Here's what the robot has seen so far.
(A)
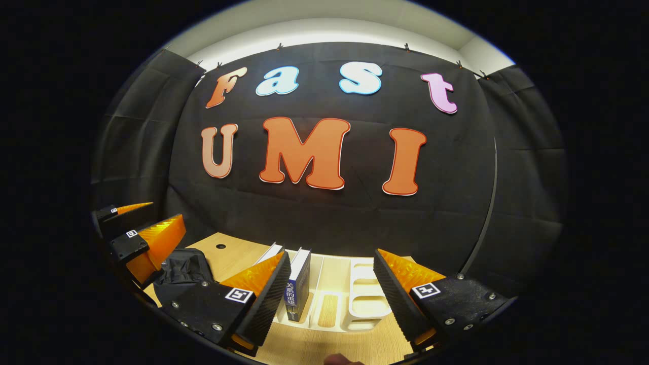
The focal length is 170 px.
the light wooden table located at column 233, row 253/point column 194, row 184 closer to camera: The light wooden table located at column 233, row 253.
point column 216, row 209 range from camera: 75 centimetres.
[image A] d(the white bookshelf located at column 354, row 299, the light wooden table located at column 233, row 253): 61 centimetres.
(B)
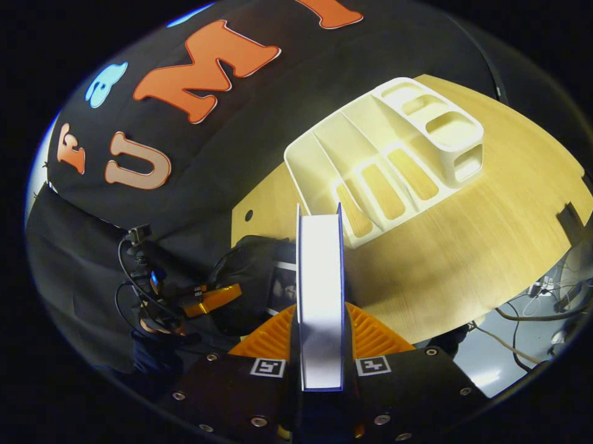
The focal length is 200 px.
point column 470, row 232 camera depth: 25 centimetres.
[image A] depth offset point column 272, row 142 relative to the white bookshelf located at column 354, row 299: 34 centimetres.
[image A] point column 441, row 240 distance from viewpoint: 59 centimetres.
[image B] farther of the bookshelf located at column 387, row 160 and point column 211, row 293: The bookshelf located at column 387, row 160.
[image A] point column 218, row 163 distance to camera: 69 centimetres.
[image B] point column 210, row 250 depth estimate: 112 centimetres.
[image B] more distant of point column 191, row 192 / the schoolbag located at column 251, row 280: Point column 191, row 192.
